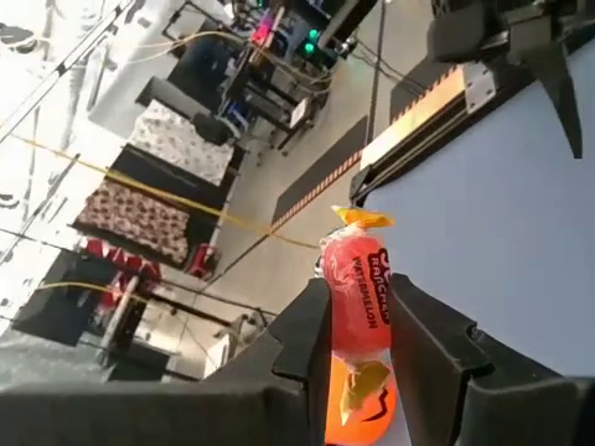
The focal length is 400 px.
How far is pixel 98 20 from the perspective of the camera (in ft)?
14.750

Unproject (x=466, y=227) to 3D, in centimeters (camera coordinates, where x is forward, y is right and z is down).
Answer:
(52.8, 23.0, 0.6)

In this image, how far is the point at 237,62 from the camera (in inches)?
189.25

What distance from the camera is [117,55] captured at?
455.5cm

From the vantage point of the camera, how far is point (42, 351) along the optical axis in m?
2.844

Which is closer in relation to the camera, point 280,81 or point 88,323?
point 88,323

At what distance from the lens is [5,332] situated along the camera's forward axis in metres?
2.812

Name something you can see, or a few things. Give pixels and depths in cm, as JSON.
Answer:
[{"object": "red candy", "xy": [355, 325], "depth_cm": 9.8}]

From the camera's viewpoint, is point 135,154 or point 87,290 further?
point 135,154

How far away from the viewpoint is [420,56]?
2.936 metres

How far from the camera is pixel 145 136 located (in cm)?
453.6

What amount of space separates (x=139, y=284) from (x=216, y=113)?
232.9cm

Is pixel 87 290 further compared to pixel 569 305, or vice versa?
pixel 87 290

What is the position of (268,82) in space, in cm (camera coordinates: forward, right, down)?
(499.4, -34.8, -173.1)

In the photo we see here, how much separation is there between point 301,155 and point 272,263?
1388 mm

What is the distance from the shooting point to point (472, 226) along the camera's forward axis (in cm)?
52.0

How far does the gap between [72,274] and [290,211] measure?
1916mm

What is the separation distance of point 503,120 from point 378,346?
0.576 metres
